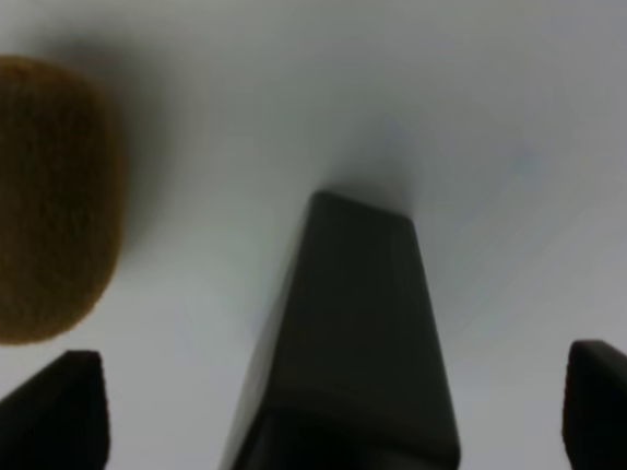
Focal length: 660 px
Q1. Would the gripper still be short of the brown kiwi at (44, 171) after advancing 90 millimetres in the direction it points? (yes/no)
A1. No

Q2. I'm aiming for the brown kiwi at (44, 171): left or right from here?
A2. Left, no doubt.

